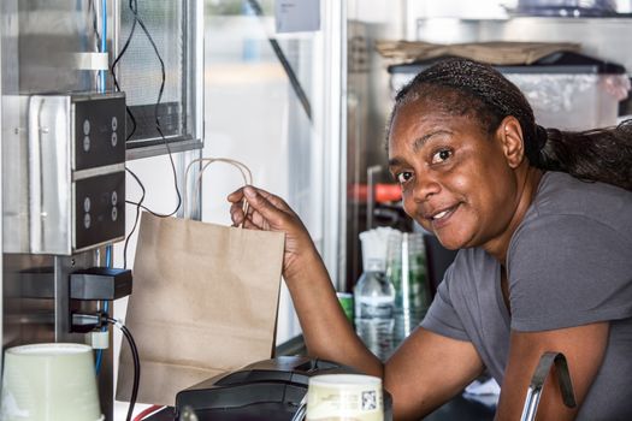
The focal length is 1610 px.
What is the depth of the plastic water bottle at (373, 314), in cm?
304.3
